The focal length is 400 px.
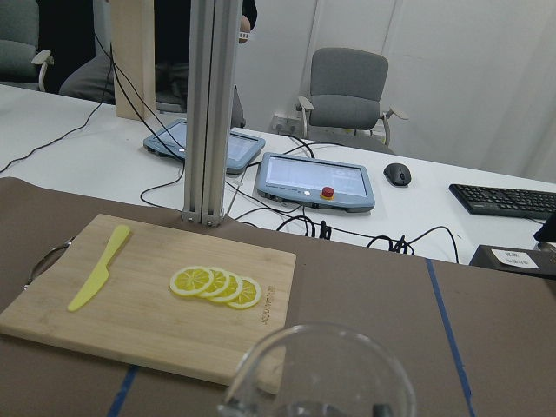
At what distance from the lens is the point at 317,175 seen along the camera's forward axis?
42.87 inches

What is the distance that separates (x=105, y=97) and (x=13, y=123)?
1.195 ft

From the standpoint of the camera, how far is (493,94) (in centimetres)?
241.9

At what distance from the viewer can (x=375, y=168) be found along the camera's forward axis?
124.1 cm

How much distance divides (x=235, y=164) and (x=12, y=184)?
512mm

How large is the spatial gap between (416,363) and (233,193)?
61.1cm

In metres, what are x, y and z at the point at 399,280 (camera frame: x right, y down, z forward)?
(0.195, 0.119, 0.653)

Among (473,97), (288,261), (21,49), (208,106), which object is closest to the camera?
(208,106)

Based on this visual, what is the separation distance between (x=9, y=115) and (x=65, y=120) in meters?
0.156

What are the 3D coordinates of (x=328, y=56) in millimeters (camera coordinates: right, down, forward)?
(267, -813, 2161)

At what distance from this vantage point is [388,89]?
8.063 feet

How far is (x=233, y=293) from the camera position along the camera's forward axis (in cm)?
54.0

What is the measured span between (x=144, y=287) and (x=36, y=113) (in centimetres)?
98.0

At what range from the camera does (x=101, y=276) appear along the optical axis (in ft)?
1.763

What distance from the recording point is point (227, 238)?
26.12 inches

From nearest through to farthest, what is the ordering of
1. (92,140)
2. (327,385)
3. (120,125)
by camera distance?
(327,385)
(92,140)
(120,125)

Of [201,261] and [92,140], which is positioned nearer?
[201,261]

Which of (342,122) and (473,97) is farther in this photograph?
(473,97)

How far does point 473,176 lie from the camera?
51.15 inches

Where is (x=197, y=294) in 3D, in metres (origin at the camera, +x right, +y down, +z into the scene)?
(-0.107, 0.115, 0.530)

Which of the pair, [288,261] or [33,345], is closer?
[33,345]

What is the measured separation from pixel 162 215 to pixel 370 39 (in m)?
2.029

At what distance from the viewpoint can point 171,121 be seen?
1.329 meters
